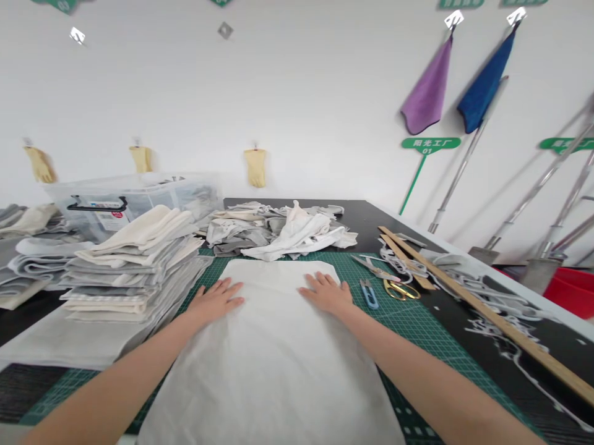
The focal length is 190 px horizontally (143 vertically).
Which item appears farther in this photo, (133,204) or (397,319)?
(133,204)

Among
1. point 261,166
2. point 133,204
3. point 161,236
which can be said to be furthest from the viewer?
point 261,166

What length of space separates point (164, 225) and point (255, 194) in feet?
3.359

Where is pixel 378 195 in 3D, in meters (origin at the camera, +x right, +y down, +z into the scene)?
(0.528, -0.235, 1.341)

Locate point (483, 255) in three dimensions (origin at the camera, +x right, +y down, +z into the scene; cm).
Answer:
(125.3, 30.3, 149.1)

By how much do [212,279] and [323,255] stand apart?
34.1 cm

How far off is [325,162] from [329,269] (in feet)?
2.987

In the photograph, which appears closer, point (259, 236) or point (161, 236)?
point (161, 236)

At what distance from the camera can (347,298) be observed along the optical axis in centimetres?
42.2

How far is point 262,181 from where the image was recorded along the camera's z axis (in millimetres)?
1208

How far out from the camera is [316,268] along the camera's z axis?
21.19 inches

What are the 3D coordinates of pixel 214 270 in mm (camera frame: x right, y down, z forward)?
(-228, 175, 498)

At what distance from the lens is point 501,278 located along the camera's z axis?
22.76 inches

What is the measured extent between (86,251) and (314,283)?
0.473 metres

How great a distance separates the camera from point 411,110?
1.059 m

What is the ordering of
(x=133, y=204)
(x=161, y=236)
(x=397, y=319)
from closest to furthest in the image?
1. (x=161, y=236)
2. (x=397, y=319)
3. (x=133, y=204)

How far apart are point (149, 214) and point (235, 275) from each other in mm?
295

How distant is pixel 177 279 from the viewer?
424 mm

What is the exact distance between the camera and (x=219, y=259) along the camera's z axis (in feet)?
1.809

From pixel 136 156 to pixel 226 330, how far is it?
145.8cm

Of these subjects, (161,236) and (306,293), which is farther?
(306,293)

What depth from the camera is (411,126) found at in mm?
1139

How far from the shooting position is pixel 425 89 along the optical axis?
3.291 ft
